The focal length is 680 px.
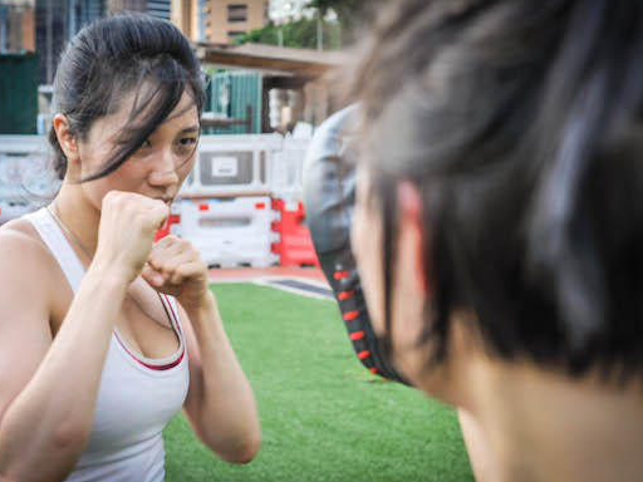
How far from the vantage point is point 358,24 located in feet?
2.51

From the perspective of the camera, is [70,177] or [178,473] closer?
[70,177]

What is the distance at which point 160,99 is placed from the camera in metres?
1.73

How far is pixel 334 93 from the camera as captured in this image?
77cm

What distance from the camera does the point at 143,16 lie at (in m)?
1.80

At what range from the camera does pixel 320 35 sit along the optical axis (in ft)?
3.28

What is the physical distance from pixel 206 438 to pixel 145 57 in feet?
3.40

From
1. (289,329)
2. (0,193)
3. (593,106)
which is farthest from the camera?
(0,193)

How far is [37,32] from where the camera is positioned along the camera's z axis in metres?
58.0

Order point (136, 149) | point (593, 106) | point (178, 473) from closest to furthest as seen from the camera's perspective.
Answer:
point (593, 106)
point (136, 149)
point (178, 473)

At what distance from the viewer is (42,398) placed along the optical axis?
4.06ft

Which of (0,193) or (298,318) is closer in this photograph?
(298,318)

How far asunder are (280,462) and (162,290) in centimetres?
244

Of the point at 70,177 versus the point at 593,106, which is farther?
the point at 70,177

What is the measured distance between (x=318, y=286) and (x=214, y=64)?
40.7 ft

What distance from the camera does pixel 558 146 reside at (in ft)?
1.80

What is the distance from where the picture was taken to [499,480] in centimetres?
72

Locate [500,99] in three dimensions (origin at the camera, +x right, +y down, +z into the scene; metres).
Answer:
(0.15, -0.12, 0.58)

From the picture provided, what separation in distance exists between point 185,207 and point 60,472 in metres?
9.83

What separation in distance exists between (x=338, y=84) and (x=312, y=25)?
2.04 ft

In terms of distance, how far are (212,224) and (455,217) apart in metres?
10.8

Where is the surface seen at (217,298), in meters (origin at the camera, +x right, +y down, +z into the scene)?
(-1.27, 0.70, 8.35)

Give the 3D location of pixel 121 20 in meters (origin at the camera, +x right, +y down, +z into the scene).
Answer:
(-0.51, -0.56, 1.75)
